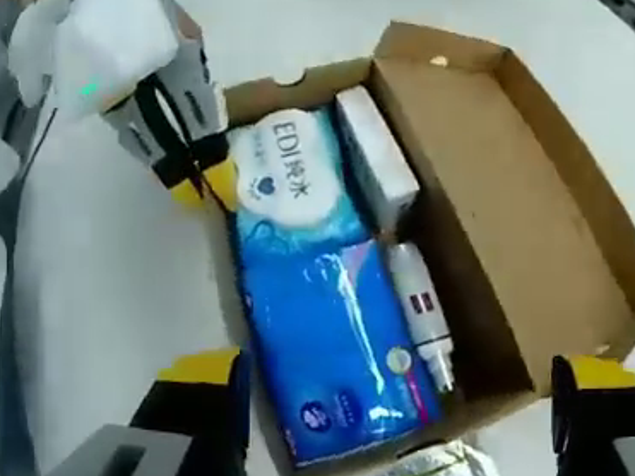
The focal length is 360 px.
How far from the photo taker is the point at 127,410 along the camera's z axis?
0.28 metres

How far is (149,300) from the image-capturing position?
346mm

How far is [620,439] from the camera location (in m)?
0.04

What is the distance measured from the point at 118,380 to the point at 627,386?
0.38 metres

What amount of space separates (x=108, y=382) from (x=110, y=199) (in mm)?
228

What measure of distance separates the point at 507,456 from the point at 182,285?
14.11 inches

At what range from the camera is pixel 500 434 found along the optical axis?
0.27 m

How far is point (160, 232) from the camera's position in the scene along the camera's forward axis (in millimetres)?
390

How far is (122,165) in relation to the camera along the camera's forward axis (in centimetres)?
44.5

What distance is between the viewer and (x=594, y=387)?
0.07 m

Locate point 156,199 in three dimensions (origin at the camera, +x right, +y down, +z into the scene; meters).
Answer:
(-0.201, -0.042, 0.415)

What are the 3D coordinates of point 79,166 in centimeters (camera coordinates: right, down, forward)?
(-35.6, -8.9, 44.1)

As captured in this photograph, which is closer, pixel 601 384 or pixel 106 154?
pixel 601 384

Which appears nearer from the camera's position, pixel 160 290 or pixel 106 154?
pixel 160 290

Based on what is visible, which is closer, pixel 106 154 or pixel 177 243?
pixel 177 243

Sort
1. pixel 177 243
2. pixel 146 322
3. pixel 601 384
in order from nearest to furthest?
pixel 601 384, pixel 146 322, pixel 177 243

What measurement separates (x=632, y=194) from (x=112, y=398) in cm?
75.1

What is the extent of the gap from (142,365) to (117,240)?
0.15 metres

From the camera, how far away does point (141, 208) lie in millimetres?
407

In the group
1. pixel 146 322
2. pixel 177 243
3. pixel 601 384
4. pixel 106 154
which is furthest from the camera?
pixel 106 154

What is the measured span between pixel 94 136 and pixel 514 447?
67.1cm

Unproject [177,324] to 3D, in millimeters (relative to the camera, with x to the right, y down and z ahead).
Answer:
(-141, 87, 334)

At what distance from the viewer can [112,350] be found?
31.3 cm
